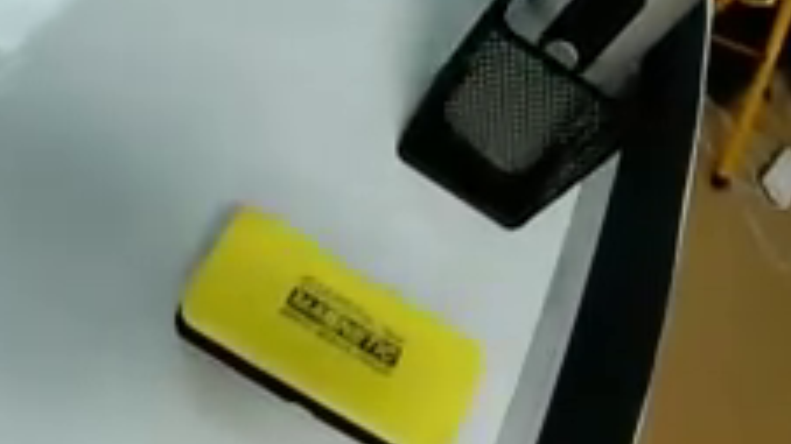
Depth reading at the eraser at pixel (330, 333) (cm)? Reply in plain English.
Its depth is about 26.4 cm.

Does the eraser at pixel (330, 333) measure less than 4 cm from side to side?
Nope

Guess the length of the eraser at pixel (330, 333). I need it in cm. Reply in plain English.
I make the eraser at pixel (330, 333) about 11.4 cm.

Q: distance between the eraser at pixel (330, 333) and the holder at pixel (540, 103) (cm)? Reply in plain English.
About 12.0 cm.

